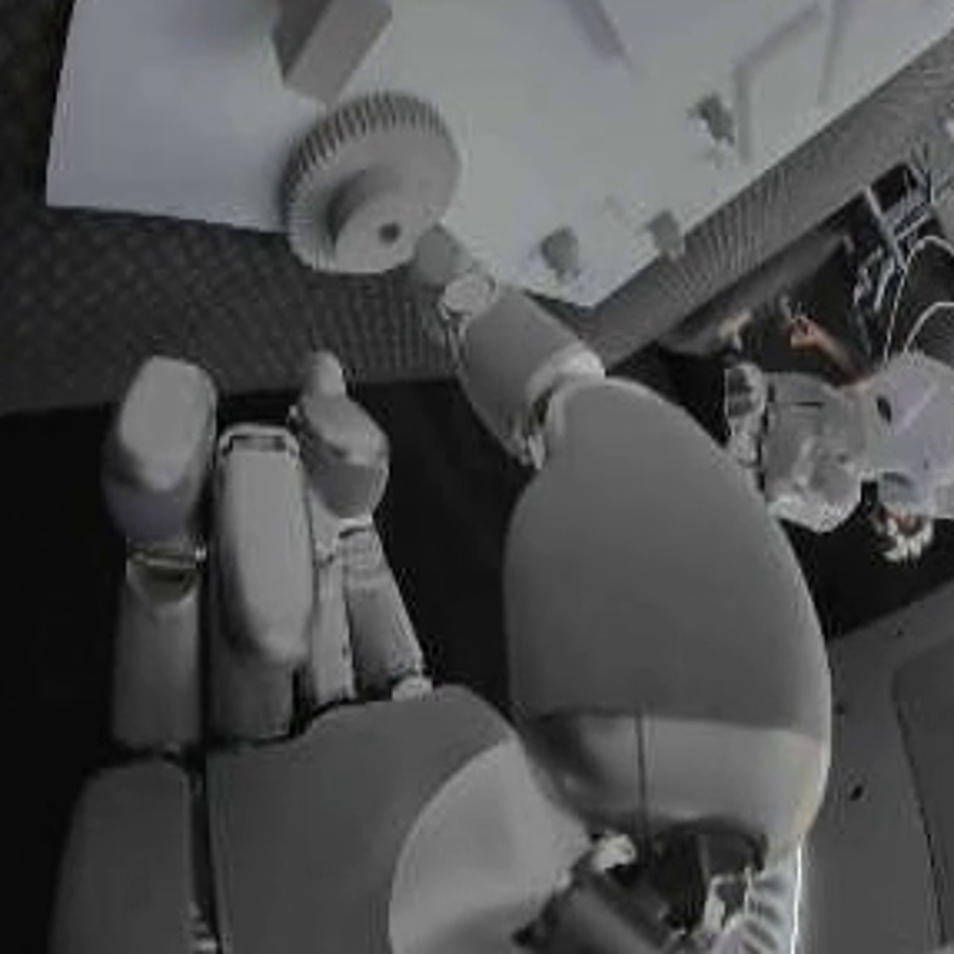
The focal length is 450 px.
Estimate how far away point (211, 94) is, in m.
0.095
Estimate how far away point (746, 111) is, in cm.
18.1
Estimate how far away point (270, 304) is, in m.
0.190
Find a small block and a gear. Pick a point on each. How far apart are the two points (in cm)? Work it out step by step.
Small block: at (327, 8), depth ≈ 6.6 cm
Gear: at (354, 181), depth ≈ 12.5 cm
Gap across the image ≈ 0.5 cm
Depth gap = 12.5 - 6.6 = 5.9 cm
Straight-line distance = √(gap across the image² + depth gap²) = √(0.5² + 5.9²) = 5.9 cm
